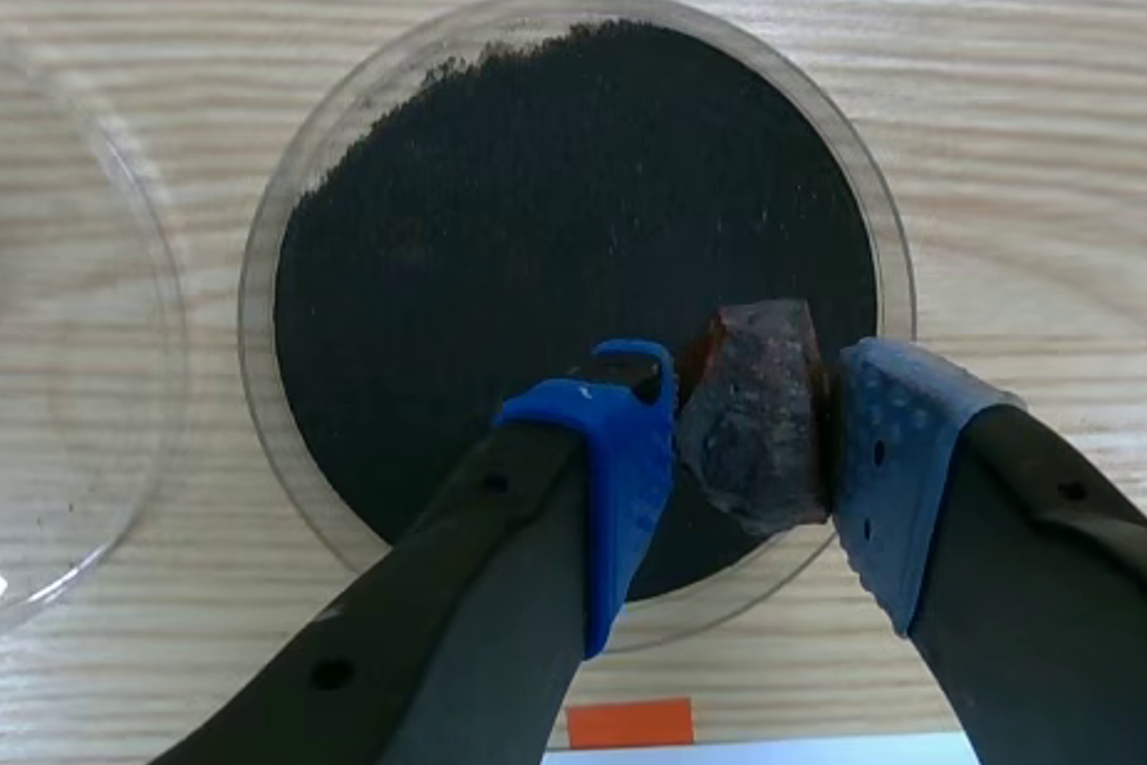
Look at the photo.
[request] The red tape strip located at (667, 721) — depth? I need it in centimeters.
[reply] 15.9
